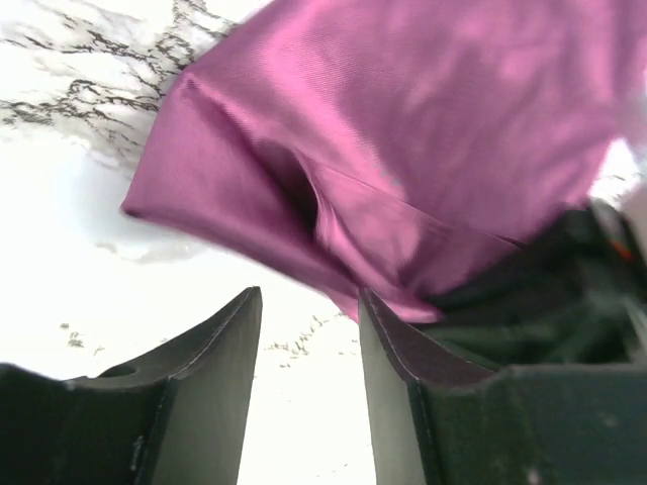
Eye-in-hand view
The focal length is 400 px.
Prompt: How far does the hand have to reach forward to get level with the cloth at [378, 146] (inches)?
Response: 3.0

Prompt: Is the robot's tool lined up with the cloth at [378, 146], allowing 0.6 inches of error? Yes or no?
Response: no

